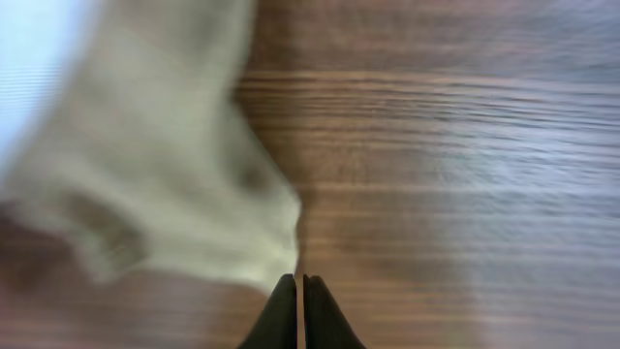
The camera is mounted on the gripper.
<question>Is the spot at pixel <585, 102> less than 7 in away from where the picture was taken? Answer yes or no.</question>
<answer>Yes</answer>
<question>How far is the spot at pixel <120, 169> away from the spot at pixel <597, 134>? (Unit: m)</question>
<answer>About 0.139 m, straight-line.</answer>
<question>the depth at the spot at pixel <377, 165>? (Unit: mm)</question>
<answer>It's 94 mm away.</answer>
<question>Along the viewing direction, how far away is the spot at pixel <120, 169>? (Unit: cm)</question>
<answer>Roughly 10.1 cm from the viewpoint.</answer>
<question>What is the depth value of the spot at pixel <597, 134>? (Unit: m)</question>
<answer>Roughly 0.083 m from the viewpoint.</answer>
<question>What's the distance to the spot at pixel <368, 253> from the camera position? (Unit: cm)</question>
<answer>It's 11.6 cm away.</answer>
